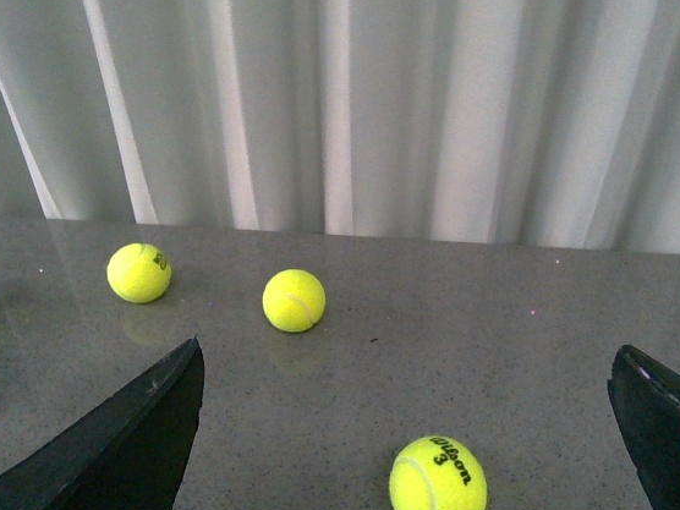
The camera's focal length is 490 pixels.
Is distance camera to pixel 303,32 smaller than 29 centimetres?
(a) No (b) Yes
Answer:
(a)
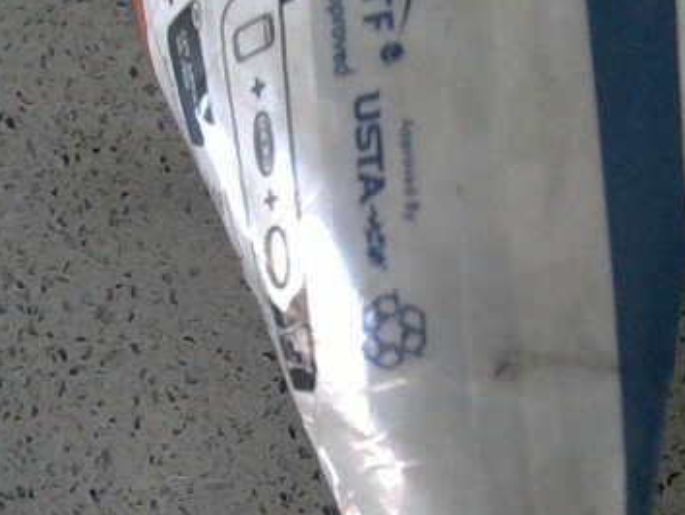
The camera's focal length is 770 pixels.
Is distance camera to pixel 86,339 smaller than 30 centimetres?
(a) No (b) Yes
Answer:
(b)
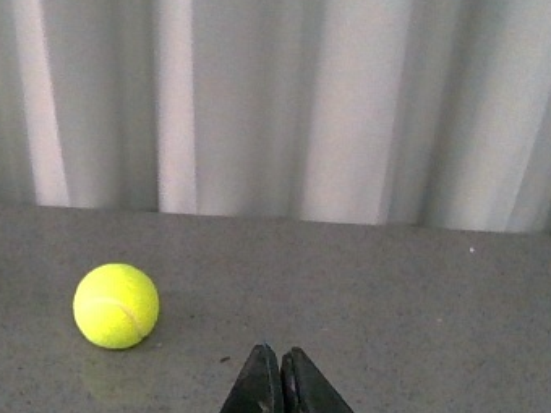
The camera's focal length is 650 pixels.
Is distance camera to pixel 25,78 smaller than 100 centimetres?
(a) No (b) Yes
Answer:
(b)
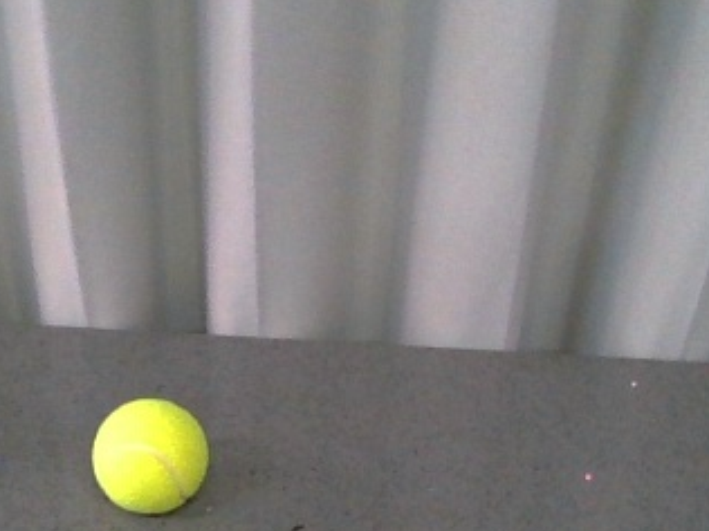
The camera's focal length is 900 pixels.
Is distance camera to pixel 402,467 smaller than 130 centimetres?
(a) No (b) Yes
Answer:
(b)
